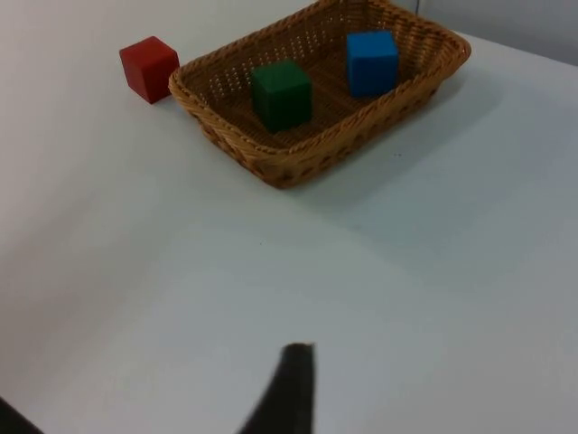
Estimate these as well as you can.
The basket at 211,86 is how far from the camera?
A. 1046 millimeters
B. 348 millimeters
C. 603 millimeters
C.
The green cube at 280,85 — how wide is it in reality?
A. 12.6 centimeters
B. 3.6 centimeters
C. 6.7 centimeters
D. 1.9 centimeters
C.
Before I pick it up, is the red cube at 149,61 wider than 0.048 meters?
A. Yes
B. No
A.
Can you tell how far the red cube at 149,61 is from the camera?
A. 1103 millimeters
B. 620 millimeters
B.
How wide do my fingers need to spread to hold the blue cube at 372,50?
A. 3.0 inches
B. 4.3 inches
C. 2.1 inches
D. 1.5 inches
C.
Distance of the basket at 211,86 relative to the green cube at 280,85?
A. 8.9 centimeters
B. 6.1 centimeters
A.
